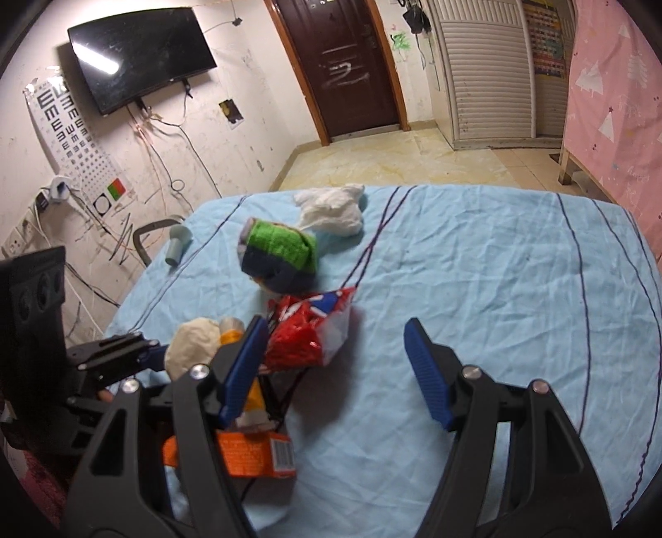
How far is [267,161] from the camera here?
1934 millimetres

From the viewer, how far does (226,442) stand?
0.306 feet

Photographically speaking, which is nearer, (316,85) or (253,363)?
(253,363)

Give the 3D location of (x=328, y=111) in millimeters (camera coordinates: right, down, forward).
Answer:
(-69, -1467, 2205)

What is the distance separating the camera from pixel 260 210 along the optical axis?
28.5 cm

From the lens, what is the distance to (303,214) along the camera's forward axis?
20.4cm

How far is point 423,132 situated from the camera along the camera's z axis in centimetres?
206.3

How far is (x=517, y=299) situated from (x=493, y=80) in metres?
1.967

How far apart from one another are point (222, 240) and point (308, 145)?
8.162 ft

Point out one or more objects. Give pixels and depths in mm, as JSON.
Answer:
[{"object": "white crumpled tissue", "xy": [331, 209], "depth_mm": 200}, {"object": "red snack wrapper", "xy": [308, 333], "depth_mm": 118}]

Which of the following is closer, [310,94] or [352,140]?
[310,94]

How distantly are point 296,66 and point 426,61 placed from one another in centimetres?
115.9

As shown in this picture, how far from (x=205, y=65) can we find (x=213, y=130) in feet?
1.515

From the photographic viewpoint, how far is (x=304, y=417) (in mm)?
120

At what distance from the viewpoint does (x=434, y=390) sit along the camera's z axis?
0.240 ft

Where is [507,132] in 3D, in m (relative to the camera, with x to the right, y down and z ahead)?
(1.348, -1.006, 1.470)

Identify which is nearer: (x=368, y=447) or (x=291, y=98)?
(x=368, y=447)

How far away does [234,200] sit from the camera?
32.9 cm
